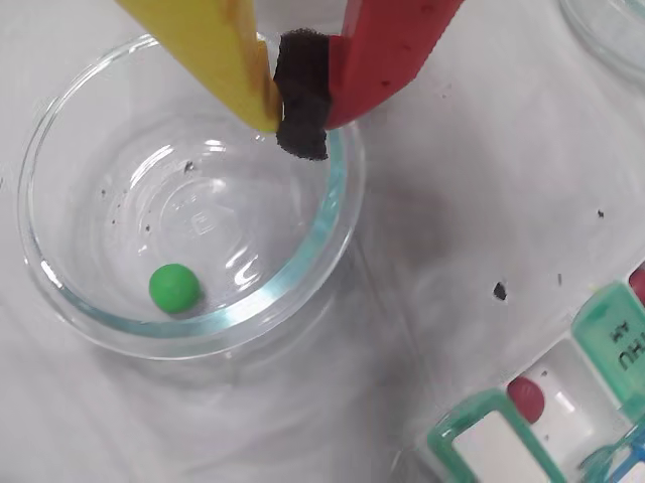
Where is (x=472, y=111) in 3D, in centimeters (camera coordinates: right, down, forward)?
(11.3, -9.4, 17.7)

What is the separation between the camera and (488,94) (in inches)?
6.97

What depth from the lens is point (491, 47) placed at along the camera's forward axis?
176mm

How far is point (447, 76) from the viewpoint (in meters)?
0.178

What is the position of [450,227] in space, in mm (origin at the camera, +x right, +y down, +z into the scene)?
(97, -10, 178)

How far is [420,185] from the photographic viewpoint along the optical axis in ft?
0.586

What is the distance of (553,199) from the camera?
0.578 feet

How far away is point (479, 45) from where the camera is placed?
0.177m

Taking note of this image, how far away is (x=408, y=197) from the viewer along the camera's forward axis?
0.179 m

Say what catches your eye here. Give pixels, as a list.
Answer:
- round glass dish (59, 291)

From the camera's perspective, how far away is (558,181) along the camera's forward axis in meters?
0.176
